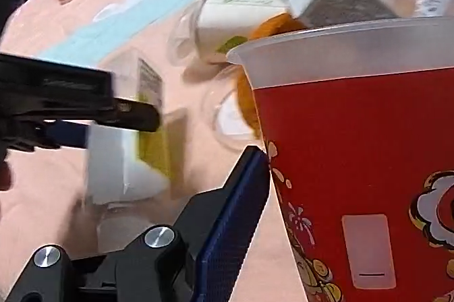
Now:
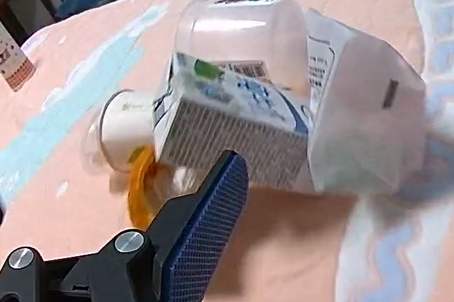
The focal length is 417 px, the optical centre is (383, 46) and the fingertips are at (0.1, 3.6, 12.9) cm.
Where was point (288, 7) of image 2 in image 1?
out of view
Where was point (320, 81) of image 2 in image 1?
out of view
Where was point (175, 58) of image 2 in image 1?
out of view
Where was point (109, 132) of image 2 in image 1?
[207, 20]
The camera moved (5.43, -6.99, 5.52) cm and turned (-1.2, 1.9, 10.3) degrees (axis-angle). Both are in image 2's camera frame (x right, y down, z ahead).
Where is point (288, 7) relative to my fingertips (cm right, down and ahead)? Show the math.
In image 1: out of view, so can't triangulate
Estimated depth: about 32.8 cm
Right of the camera: about -7.6 cm
Down from the camera: about -3.2 cm
From the fingertips = (right, down, depth) - fingertips = (-7.6, -3.2, 32.8) - (0.1, 3.6, 12.9) = (-7.7, -6.8, 19.9) cm
Between the fingers? no
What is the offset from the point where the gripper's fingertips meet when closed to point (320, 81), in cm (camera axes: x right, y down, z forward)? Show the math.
In image 1: out of view, so can't triangulate
Estimated depth: about 20.7 cm
Right of the camera = (x - centre x) * depth / focal length = (320 - 383) * 20.7 / 417 = -3.1 cm
Down from the camera = (y - centre y) * depth / focal length = (81 - 46) * 20.7 / 417 = 1.7 cm
From the fingertips = (right, down, depth) - fingertips = (-3.1, 1.7, 20.7) - (0.1, 3.6, 12.9) = (-3.2, -1.9, 7.8) cm
Between the fingers? no
